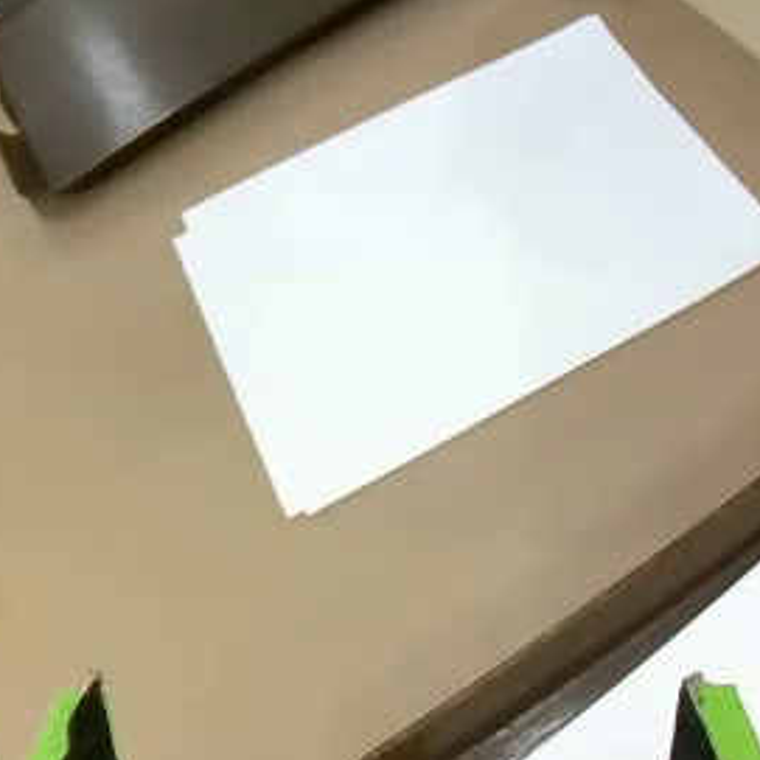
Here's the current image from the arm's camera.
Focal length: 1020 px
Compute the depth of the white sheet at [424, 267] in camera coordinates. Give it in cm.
56 cm
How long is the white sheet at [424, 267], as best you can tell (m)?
0.30 m
